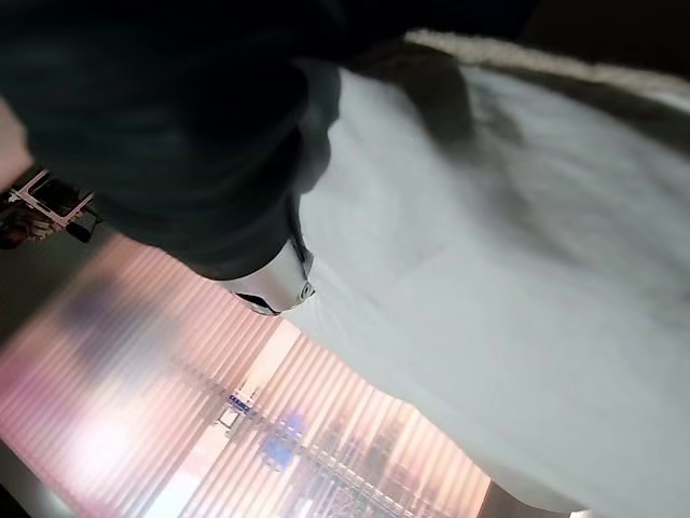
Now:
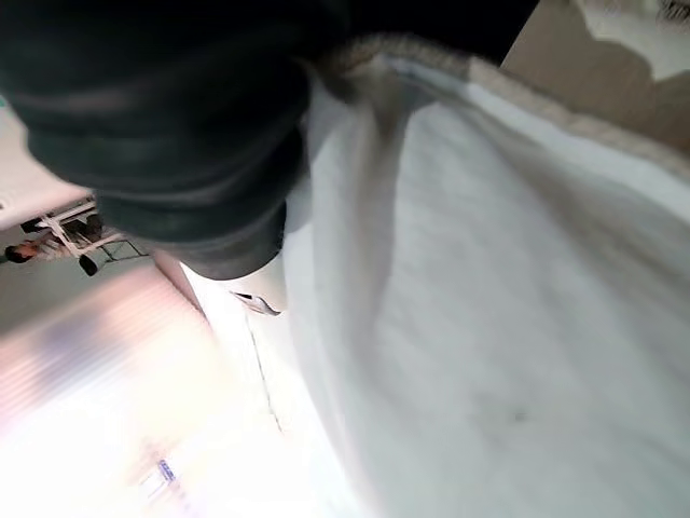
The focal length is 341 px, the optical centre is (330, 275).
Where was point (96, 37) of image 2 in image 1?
on the gripper
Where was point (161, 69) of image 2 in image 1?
on the gripper
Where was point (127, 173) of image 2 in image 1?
on the gripper
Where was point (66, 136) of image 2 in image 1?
on the gripper
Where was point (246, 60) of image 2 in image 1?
on the gripper
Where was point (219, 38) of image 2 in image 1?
on the gripper
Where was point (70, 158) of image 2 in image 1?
on the gripper
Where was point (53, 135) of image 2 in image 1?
on the gripper
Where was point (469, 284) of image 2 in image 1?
out of view
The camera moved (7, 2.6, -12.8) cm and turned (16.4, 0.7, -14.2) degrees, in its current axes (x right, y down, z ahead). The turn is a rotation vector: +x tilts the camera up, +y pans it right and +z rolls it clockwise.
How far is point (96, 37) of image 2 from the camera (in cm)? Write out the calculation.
In image 1: it moves with the camera, so can't triangulate
Estimated depth ≈ 5.5 cm
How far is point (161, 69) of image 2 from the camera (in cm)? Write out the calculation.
In image 1: it moves with the camera, so can't triangulate
Estimated depth ≈ 6.1 cm
